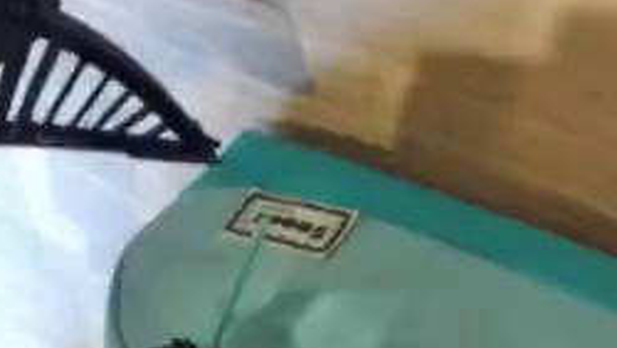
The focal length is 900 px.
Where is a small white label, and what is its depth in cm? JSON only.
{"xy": [307, 223], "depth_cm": 25.5}
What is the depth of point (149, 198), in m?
0.344
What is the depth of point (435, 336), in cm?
22.5
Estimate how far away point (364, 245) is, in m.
0.246
